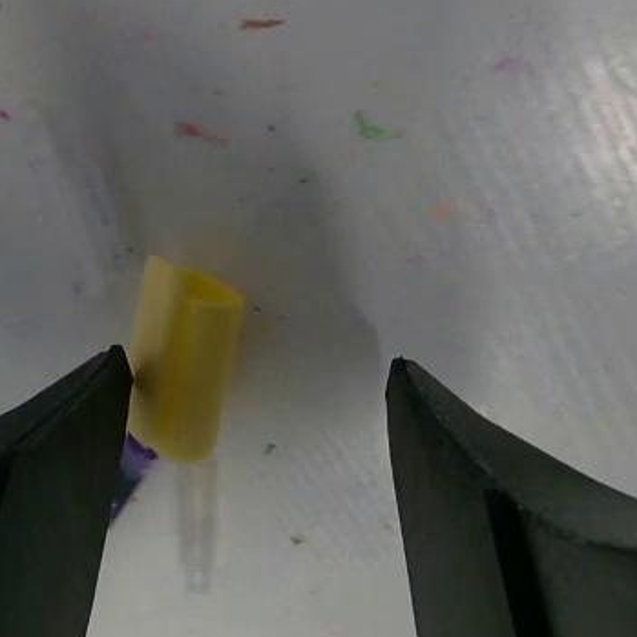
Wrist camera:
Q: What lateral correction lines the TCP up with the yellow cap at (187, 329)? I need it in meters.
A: Left: 0.015 meters.
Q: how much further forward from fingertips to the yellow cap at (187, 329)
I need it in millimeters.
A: About 6 millimeters.
